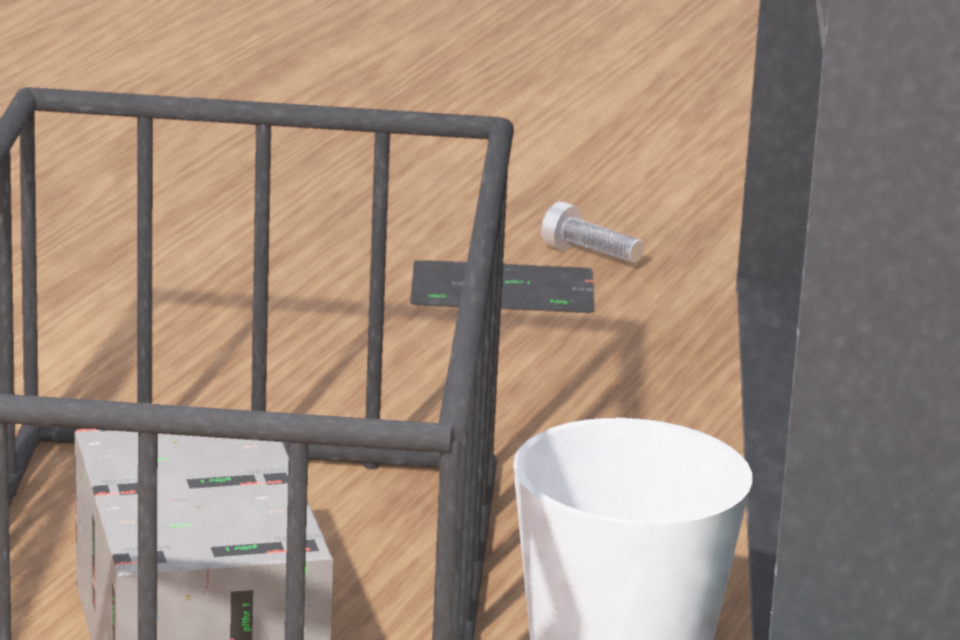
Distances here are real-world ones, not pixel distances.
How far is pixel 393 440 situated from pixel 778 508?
328 mm

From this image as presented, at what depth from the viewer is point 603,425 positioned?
111.2cm

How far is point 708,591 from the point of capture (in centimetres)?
106.9

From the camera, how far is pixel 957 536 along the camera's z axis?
1.021 m

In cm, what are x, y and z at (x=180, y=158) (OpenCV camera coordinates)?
(-15.5, -8.4, 160.1)

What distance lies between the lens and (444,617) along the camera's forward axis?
97.9cm

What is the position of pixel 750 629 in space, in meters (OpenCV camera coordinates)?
(0.102, 0.117, 1.167)

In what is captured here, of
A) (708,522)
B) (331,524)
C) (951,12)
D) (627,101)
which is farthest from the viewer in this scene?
(627,101)

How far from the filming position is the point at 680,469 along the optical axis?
1.112 metres

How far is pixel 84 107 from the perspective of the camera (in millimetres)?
1221

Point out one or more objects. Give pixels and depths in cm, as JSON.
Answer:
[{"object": "bolt", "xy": [574, 230], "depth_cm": 149.6}, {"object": "box", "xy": [197, 539], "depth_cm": 107.1}]

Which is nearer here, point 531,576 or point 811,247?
point 811,247

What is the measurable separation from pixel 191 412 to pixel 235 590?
4.76 inches

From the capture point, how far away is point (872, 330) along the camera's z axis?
994 millimetres

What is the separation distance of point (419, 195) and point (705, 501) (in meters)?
0.492

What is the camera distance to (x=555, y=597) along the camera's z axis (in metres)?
1.068

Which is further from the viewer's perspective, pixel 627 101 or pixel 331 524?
pixel 627 101

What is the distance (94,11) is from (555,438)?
2.596ft
